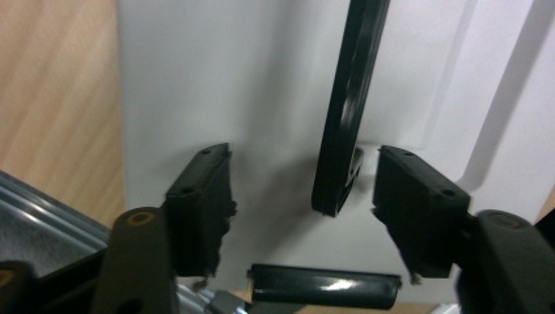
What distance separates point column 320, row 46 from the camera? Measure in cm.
about 9.9 centimetres

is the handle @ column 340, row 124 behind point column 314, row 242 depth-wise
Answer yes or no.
no

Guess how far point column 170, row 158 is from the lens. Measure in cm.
about 10.8 centimetres

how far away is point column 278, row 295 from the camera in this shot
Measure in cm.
about 12.7 centimetres

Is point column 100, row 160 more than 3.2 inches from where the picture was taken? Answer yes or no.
yes

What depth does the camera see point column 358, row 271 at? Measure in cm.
about 12.9 centimetres

